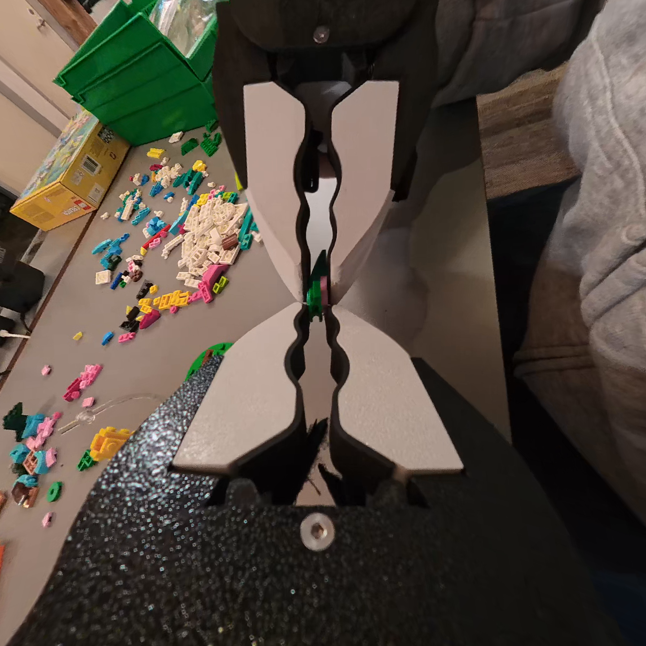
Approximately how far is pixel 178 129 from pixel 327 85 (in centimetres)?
45.2

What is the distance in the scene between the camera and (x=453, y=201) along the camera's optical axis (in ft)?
0.663

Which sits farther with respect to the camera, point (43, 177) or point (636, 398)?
point (43, 177)

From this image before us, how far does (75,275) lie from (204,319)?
1.060 ft

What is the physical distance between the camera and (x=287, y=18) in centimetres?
11.5

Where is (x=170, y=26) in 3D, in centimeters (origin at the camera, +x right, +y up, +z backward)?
(-21.4, 41.2, -40.9)

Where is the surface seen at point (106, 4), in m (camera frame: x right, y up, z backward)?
(-2.213, 3.232, -2.973)

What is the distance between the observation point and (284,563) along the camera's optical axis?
0.147 feet

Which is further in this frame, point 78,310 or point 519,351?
point 78,310

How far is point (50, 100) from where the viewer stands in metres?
3.290

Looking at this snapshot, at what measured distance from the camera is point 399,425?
0.239 ft

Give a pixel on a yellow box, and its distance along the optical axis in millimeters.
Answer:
[69, 174], 471 millimeters

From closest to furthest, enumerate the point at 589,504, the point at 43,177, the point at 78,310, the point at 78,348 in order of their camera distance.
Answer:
the point at 589,504 < the point at 78,348 < the point at 78,310 < the point at 43,177

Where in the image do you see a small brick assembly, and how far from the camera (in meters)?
[316, 289], 0.130 meters

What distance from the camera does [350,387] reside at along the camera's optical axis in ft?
0.274

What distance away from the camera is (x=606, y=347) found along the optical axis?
0.333ft

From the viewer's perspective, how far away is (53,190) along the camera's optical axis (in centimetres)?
47.4

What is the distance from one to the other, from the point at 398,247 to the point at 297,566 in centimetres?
19.3

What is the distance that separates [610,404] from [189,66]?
0.508 m
